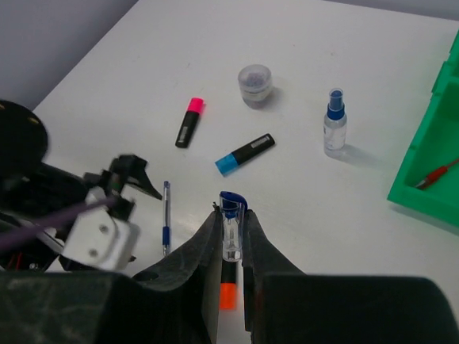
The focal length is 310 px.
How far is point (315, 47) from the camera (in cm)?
61.0
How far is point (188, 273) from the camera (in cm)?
7.6
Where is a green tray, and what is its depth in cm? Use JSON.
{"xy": [456, 124], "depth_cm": 46.3}
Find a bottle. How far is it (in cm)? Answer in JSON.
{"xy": [334, 124], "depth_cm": 42.0}
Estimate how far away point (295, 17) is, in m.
0.661
